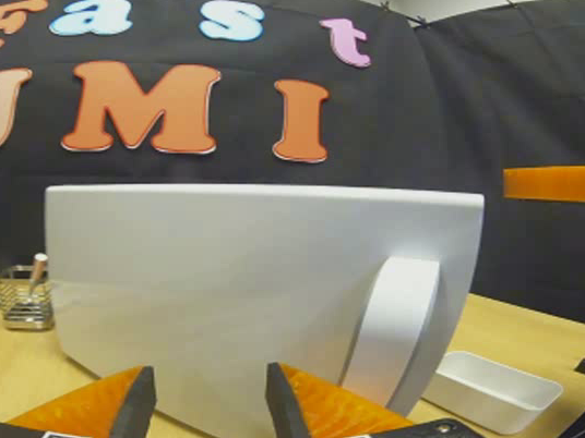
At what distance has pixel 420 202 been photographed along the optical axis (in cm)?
15.5

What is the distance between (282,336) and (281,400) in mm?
78

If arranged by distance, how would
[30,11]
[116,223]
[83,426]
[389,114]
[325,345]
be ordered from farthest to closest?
1. [389,114]
2. [30,11]
3. [116,223]
4. [325,345]
5. [83,426]

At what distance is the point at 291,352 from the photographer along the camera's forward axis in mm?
184

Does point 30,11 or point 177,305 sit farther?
point 30,11

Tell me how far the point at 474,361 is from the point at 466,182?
1.004 m

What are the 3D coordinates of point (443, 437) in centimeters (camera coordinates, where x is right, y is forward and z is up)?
(4.7, 7.1, -6.4)

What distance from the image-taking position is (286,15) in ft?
3.235

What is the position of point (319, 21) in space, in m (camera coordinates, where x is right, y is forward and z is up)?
(0.142, 1.040, 0.777)

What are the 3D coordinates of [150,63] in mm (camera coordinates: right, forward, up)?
(-360, 809, 494)

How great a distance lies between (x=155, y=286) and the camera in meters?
0.228

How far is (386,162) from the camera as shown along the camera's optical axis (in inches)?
45.51

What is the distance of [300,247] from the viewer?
17.9 centimetres

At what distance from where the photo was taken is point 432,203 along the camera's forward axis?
15.2 cm

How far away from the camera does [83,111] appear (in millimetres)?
739

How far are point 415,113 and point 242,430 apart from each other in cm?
129.8

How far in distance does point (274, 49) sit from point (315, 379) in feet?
3.497

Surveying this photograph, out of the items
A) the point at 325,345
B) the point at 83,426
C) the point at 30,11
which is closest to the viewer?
the point at 83,426

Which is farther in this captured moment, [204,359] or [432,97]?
[432,97]

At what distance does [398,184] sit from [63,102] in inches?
42.20

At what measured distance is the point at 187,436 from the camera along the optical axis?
233 mm

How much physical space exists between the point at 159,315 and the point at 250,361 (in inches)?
3.16

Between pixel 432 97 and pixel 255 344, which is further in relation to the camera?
pixel 432 97
